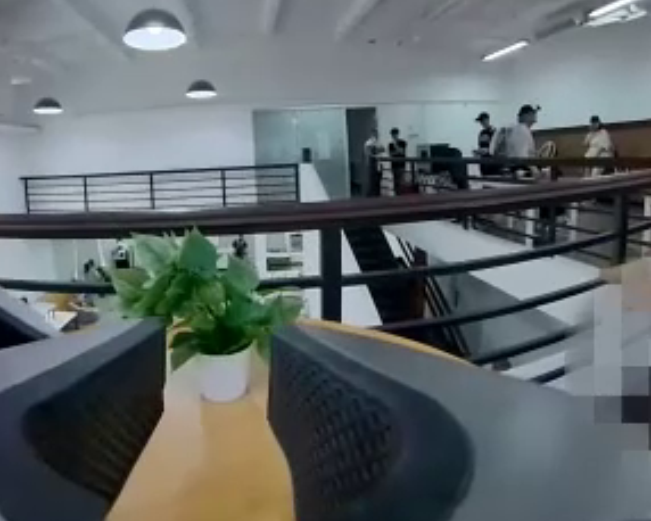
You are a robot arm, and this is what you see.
Guess how far pixel x=144, y=114 is from the lens. Answer in metres. Tell me briefly. Maybe 5.29 m.
which one closer to camera, pixel x=331, y=290 or pixel x=73, y=26? Answer in a sentence. The closer one is pixel x=331, y=290.
Depth comparison between pixel x=153, y=283 and pixel x=272, y=142: which is farther? Answer in a sentence. Pixel x=272, y=142, it's more distant.
Between pixel x=301, y=87 and pixel x=183, y=7, what's closest to the camera? Answer in a sentence. Pixel x=183, y=7 is closer to the camera.
What distance separates pixel x=272, y=142 from pixel x=331, y=290, in metres? Tell me briefly. About 5.50 m apart.
Quick check: how far is pixel x=153, y=283 from pixel x=301, y=87, in metres? Tell me briefly. Approximately 6.26 m.
